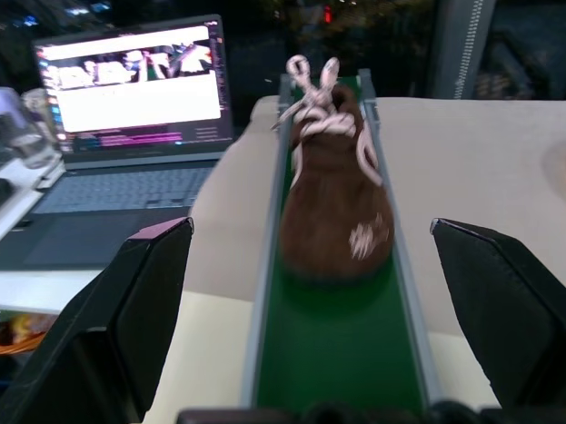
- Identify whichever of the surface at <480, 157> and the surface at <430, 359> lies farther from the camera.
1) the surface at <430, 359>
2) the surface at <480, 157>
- 2
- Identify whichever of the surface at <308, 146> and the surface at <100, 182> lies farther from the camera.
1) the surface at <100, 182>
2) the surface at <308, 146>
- 1
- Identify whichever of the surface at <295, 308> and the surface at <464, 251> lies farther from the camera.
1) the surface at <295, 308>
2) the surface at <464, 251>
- 1
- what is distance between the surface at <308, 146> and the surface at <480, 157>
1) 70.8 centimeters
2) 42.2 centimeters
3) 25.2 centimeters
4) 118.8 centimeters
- 3
